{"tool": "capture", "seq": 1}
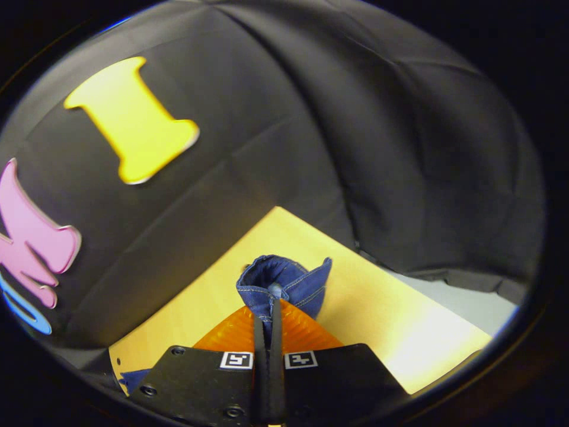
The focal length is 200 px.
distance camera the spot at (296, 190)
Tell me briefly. 529 millimetres, roughly.
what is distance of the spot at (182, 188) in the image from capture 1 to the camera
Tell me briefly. 342 millimetres or so.
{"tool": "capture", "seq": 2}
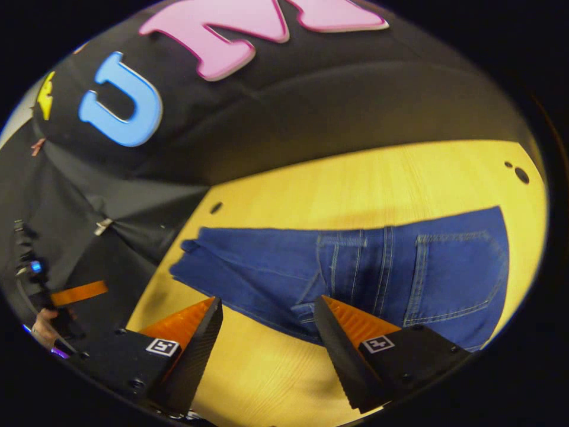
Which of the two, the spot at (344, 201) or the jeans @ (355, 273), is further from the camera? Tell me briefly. The spot at (344, 201), I'd say.
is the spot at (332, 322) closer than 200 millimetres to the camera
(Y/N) Y.
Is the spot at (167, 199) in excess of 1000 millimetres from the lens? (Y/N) N.
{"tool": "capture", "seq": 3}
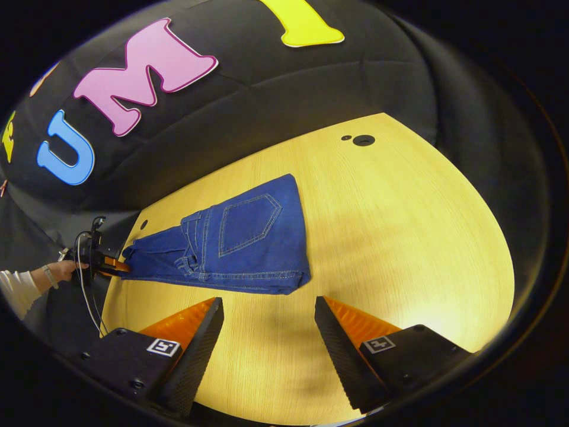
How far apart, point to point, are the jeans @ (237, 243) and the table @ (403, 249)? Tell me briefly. It comes to 264 millimetres.
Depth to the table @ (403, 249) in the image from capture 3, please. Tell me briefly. Roughly 233 millimetres.
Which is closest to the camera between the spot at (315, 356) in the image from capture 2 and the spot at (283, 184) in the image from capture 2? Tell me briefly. Should be the spot at (315, 356) in the image from capture 2.
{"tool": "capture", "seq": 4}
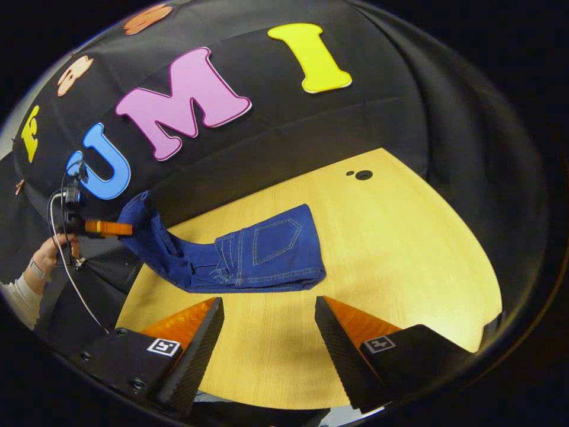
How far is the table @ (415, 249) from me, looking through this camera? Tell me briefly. 312 millimetres from the camera.
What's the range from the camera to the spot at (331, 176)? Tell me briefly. I'd estimate 596 millimetres.
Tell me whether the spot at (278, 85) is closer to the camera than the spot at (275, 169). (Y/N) Y.
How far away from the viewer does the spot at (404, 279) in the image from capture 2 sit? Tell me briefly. 169 millimetres or so.
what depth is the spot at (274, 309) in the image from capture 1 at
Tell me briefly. Its depth is about 115 millimetres.
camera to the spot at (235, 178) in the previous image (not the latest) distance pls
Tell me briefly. Approximately 513 millimetres.
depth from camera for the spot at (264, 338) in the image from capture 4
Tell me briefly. 287 millimetres, roughly.
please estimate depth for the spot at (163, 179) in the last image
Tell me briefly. It's 556 millimetres away.
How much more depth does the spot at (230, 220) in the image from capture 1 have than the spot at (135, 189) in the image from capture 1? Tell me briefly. The spot at (230, 220) in the image from capture 1 is 165 millimetres farther back.
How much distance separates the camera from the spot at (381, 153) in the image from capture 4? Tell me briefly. Depth: 584 millimetres.
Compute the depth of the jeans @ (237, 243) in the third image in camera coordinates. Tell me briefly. About 307 millimetres.
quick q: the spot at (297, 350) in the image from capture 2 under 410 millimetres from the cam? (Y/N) Y.
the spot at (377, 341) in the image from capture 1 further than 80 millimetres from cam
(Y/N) Y.
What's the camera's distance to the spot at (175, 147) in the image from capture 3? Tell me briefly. Looks like 445 millimetres.
